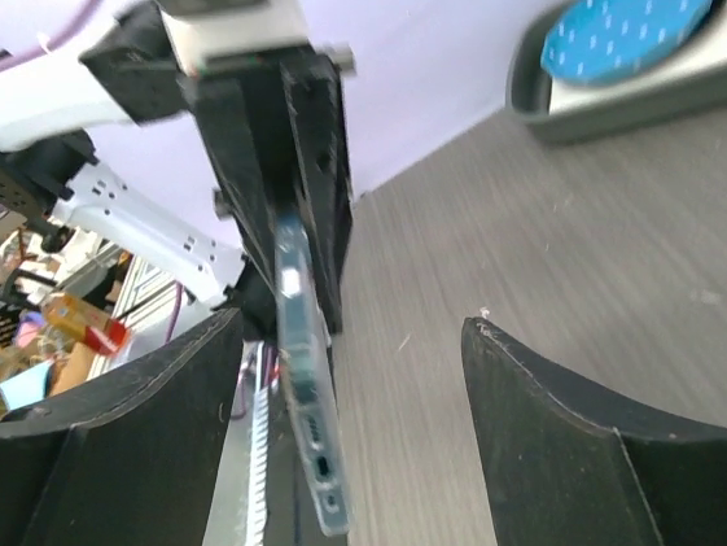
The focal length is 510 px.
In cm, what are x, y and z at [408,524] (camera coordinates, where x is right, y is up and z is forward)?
(4.0, -22.3, 45.2)

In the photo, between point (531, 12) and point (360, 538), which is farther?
point (531, 12)

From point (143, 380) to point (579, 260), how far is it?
1.621ft

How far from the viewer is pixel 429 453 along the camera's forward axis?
1.579 ft

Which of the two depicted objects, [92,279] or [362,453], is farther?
[92,279]

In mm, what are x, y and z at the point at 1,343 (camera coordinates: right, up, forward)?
(-2171, -420, 3007)

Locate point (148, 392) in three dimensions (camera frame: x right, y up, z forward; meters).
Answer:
(-0.036, -0.020, 0.086)

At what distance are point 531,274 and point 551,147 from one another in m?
0.195

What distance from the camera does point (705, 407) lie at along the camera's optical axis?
373mm

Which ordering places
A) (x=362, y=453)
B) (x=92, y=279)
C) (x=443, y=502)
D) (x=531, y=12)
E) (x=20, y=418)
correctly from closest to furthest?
1. (x=20, y=418)
2. (x=443, y=502)
3. (x=362, y=453)
4. (x=531, y=12)
5. (x=92, y=279)

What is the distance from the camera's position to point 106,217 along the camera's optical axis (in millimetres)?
503

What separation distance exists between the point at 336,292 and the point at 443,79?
63.2 cm

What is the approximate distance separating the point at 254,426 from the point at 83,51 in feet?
1.535

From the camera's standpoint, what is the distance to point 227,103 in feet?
0.698

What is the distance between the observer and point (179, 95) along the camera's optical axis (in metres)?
0.316

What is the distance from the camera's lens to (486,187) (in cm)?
65.8

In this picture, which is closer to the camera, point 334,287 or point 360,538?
point 334,287

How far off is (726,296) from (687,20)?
31.8 centimetres

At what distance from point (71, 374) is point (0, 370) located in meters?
0.606

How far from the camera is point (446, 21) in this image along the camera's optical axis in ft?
2.364

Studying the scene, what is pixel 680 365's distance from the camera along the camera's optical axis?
0.400 metres

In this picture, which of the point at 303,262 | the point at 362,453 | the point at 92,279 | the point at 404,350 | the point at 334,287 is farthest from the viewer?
the point at 92,279

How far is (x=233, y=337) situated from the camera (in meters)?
0.139
